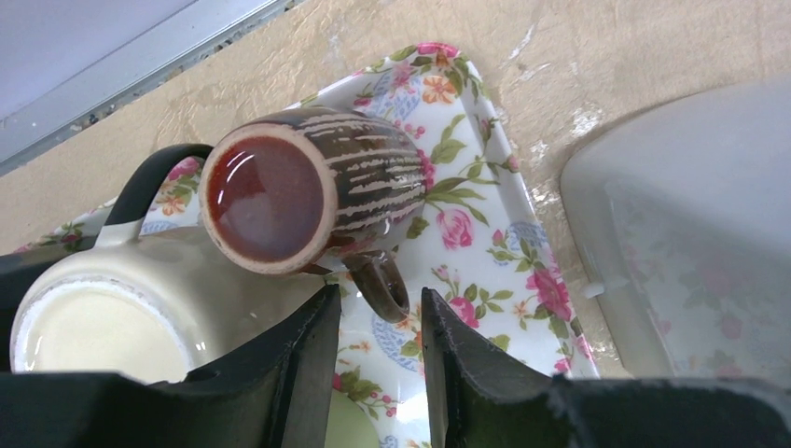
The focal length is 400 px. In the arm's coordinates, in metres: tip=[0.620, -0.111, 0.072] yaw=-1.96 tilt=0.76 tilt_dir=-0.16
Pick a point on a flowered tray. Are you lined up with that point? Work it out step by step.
Flowered tray: at (486, 225)
Going straight down, the gripper lands at: (380, 293)
Error right in the picture ~ 0.038 m
Error up in the picture ~ 0.022 m
Picture right, in the arm's axes = (cos(yaw), sin(yaw)) = (cos(-1.96), sin(-1.96)) = (-0.379, -0.925)
Picture up, in the arm's axes = (-sin(yaw), cos(yaw)) = (0.925, -0.379)
Move = error right * picture right + error up * picture up = 0.038 * (-0.379, -0.925) + 0.022 * (0.925, -0.379) = (0.006, -0.043) m
New position = tip + move = (0.620, -0.111) + (0.006, -0.043) = (0.626, -0.154) m
Distance to move = sqrt(0.006**2 + (-0.043)**2) = 0.043 m
Lined up (within 0.02 m)? 0.043 >= 0.02, so no
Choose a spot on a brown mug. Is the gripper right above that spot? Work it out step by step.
Brown mug: at (373, 182)
Going straight down, the gripper lands at: (380, 293)
Error right in the picture ~ 0.005 m
Error up in the picture ~ 0.041 m
Picture right, in the arm's axes = (cos(yaw), sin(yaw)) = (cos(-1.96), sin(-1.96)) = (-0.379, -0.925)
Picture up, in the arm's axes = (-sin(yaw), cos(yaw)) = (0.925, -0.379)
Move = error right * picture right + error up * picture up = 0.005 * (-0.379, -0.925) + 0.041 * (0.925, -0.379) = (0.036, -0.020) m
New position = tip + move = (0.620, -0.111) + (0.036, -0.020) = (0.656, -0.131) m
Distance to move = sqrt(0.036**2 + (-0.020)**2) = 0.041 m
Lined up (within 0.02 m)? 0.041 >= 0.02, so no
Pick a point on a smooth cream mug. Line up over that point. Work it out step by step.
Smooth cream mug: at (187, 281)
Going straight down, the gripper lands at: (380, 293)
Error right in the picture ~ -0.054 m
Error up in the picture ~ 0.010 m
Picture right, in the arm's axes = (cos(yaw), sin(yaw)) = (cos(-1.96), sin(-1.96)) = (-0.379, -0.925)
Picture up, in the arm's axes = (-sin(yaw), cos(yaw)) = (0.925, -0.379)
Move = error right * picture right + error up * picture up = -0.054 * (-0.379, -0.925) + 0.010 * (0.925, -0.379) = (0.030, 0.046) m
New position = tip + move = (0.620, -0.111) + (0.030, 0.046) = (0.650, -0.065) m
Distance to move = sqrt(0.030**2 + 0.046**2) = 0.055 m
Already lined up (within 0.02 m)? 0.055 >= 0.02, so no
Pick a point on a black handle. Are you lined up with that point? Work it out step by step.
Black handle: at (150, 178)
Going straight down, the gripper lands at: (380, 293)
Error right in the picture ~ -0.084 m
Error up in the picture ~ 0.042 m
Picture right, in the arm's axes = (cos(yaw), sin(yaw)) = (cos(-1.96), sin(-1.96)) = (-0.379, -0.925)
Picture up, in the arm's axes = (-sin(yaw), cos(yaw)) = (0.925, -0.379)
Move = error right * picture right + error up * picture up = -0.084 * (-0.379, -0.925) + 0.042 * (0.925, -0.379) = (0.071, 0.062) m
New position = tip + move = (0.620, -0.111) + (0.071, 0.062) = (0.691, -0.049) m
Distance to move = sqrt(0.071**2 + 0.062**2) = 0.094 m
Lined up (within 0.02 m)? 0.094 >= 0.02, so no
